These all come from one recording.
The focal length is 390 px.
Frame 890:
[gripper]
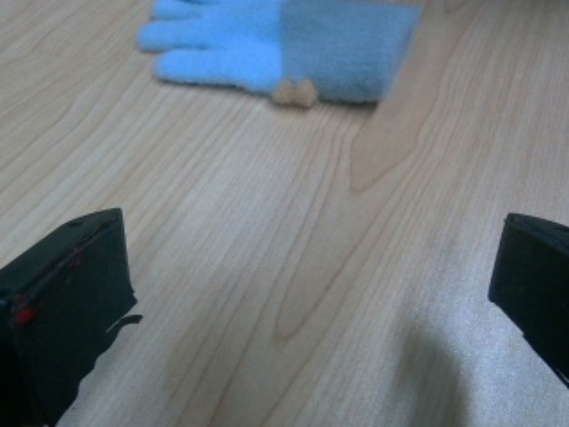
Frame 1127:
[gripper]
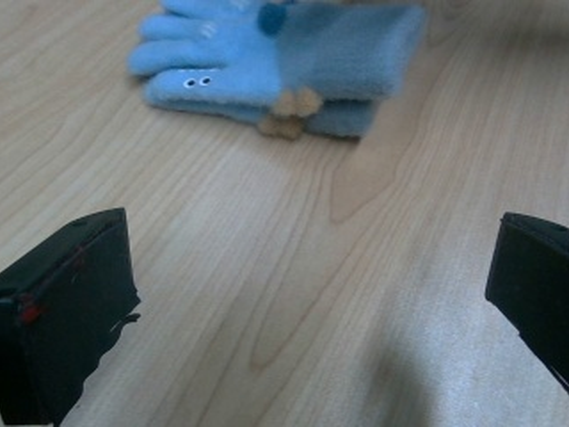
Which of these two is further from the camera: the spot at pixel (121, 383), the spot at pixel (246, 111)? The spot at pixel (246, 111).
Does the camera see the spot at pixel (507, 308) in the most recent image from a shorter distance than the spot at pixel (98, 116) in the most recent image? Yes.
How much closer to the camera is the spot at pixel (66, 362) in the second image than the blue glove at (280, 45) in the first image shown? 10.1 centimeters.
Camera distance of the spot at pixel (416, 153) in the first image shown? 14.9 centimeters.
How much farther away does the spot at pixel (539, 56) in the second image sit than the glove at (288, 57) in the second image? 4.6 centimeters.
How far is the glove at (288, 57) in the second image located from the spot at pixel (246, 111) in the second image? 2.8 centimeters.
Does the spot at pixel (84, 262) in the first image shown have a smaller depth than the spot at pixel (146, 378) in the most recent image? Yes.
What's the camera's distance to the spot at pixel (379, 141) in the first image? 15.3 centimeters.
